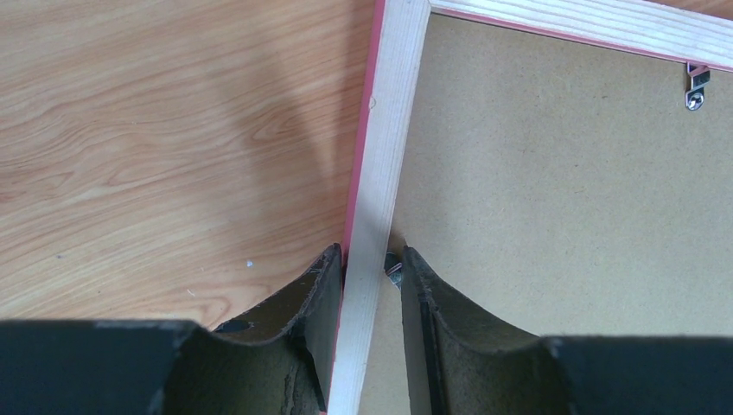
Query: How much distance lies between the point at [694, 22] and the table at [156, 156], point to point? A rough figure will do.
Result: 20 cm
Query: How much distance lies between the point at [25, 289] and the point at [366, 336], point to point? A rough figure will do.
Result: 14 cm
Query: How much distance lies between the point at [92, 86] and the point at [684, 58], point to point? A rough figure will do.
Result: 21 cm
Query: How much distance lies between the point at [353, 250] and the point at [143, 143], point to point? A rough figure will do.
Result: 9 cm
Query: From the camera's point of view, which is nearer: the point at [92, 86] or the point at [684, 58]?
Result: the point at [92, 86]
